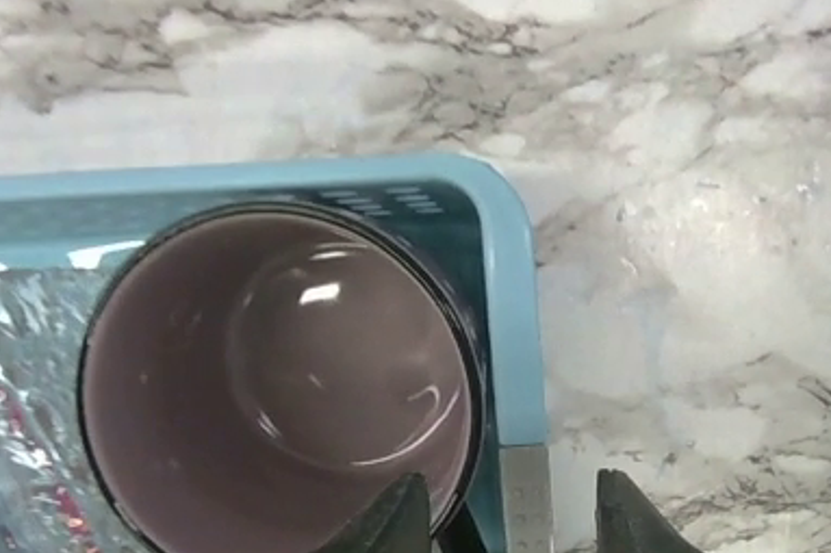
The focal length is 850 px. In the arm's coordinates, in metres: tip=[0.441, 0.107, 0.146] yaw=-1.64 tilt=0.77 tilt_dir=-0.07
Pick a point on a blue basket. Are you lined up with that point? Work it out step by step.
Blue basket: pixel (491, 261)
Where the gripper would land if lowered vertically: (520, 449)
Error right in the image ≈ -0.005 m
Error up in the image ≈ 0.042 m
Image right, in the arm's axes = (cos(yaw), sin(yaw)) = (cos(-1.64), sin(-1.64)) = (-0.069, -0.998)
Image up, in the arm's axes = (-sin(yaw), cos(yaw)) = (0.998, -0.069)
Move = error right * image right + error up * image up = -0.005 * (-0.069, -0.998) + 0.042 * (0.998, -0.069) = (0.042, 0.002) m
Target = tip + move = (0.441, 0.107) + (0.042, 0.002) = (0.483, 0.109) m
Length of the move = sqrt(0.042^2 + 0.002^2) = 0.042 m
Lined up (within 0.02 m)? 0.042 >= 0.02, so no
